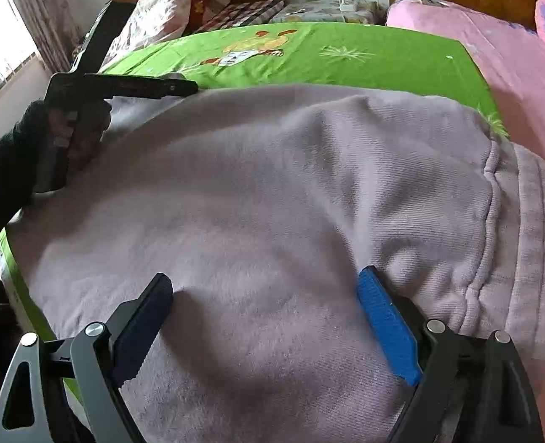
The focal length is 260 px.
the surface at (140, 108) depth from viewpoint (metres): 0.230
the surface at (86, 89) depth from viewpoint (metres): 0.164
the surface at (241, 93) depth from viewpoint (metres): 0.185
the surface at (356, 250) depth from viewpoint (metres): 0.117
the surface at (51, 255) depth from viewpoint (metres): 0.157
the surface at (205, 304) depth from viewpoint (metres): 0.112
